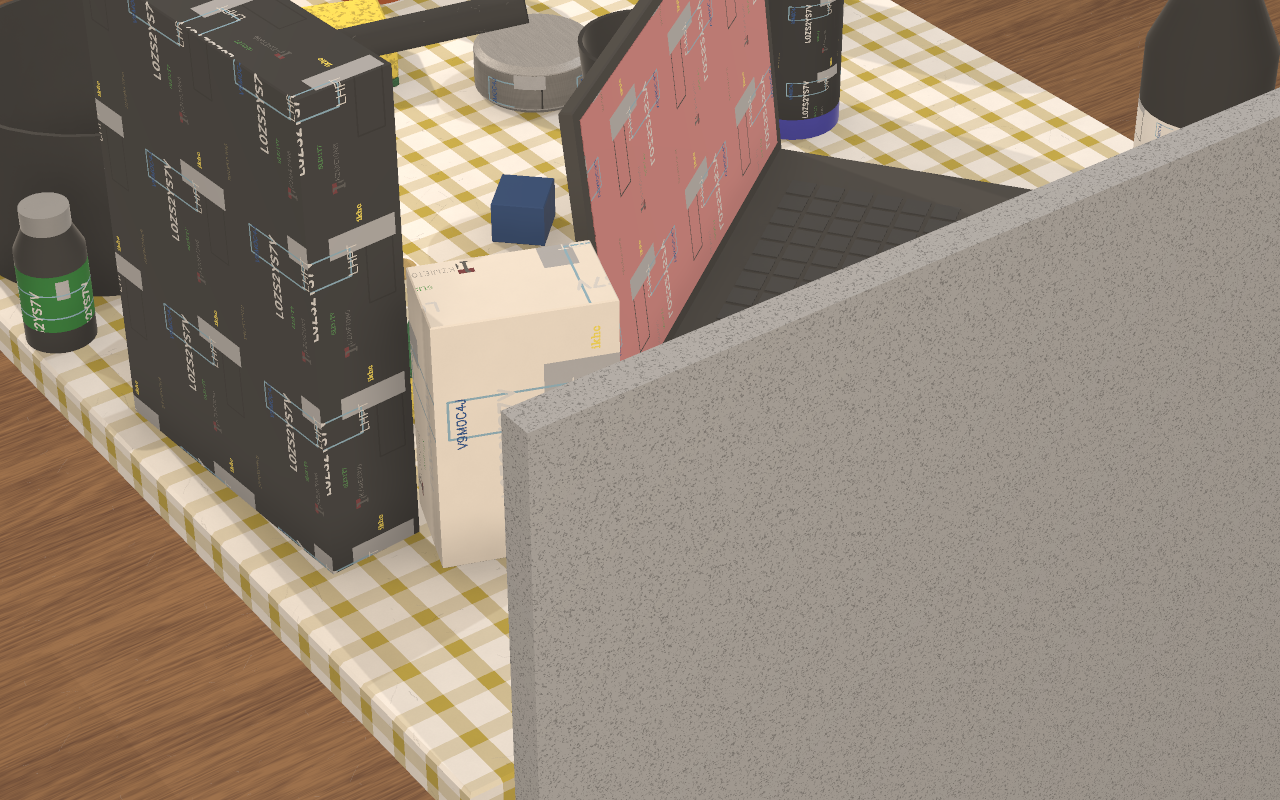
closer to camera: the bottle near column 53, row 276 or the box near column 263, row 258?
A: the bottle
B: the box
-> B
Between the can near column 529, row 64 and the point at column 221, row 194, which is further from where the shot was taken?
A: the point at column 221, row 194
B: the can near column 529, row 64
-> B
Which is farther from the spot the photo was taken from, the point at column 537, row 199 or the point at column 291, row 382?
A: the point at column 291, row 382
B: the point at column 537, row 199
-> B
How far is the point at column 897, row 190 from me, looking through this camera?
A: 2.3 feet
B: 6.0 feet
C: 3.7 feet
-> B
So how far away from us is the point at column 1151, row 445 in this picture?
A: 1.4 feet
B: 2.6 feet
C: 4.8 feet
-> C
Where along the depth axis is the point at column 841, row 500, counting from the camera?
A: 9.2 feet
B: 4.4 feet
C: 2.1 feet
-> B
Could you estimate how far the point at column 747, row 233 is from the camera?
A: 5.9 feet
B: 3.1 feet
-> A
